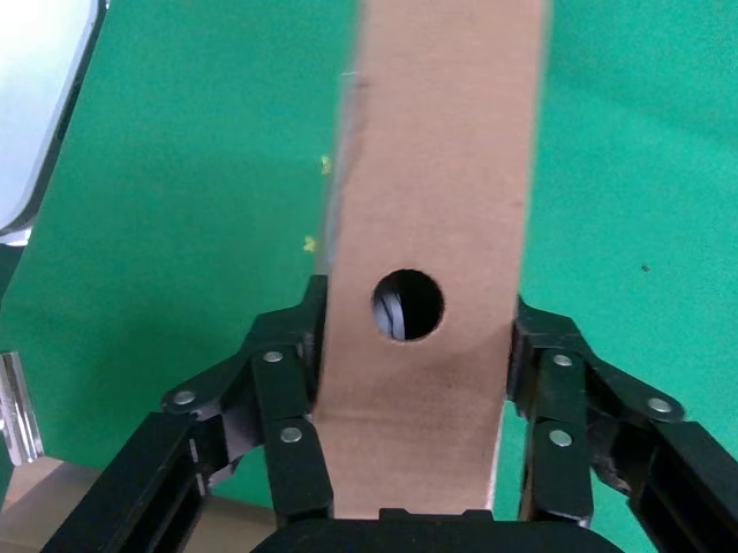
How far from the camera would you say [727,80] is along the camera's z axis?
1.298 feet

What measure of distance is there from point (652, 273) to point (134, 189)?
398 millimetres

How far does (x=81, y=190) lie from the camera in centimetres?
36.2

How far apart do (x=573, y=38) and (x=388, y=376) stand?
1.209 feet

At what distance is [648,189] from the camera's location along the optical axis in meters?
0.39

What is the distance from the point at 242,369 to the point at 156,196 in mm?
289

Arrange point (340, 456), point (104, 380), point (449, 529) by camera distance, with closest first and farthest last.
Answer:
point (449, 529)
point (340, 456)
point (104, 380)

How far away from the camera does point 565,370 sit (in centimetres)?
11.3

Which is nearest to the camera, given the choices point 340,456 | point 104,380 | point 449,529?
point 449,529

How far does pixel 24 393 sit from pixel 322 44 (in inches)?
12.63

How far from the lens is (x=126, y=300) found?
36.2cm

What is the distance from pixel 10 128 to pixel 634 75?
0.48 meters

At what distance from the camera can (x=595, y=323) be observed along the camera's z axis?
38.9 cm

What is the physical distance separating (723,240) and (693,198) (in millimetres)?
42

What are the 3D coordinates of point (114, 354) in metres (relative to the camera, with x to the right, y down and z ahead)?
(-0.180, 0.055, 0.360)

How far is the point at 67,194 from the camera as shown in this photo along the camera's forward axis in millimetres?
362

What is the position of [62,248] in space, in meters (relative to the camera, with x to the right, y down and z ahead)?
(-0.217, -0.020, 0.360)

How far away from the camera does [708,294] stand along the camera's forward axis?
15.46 inches

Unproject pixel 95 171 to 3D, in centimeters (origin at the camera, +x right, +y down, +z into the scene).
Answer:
(-19.5, -7.5, 36.3)

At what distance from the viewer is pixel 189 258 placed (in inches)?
14.37

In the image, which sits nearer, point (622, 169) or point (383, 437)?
point (383, 437)

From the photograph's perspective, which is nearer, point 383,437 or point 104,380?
point 383,437
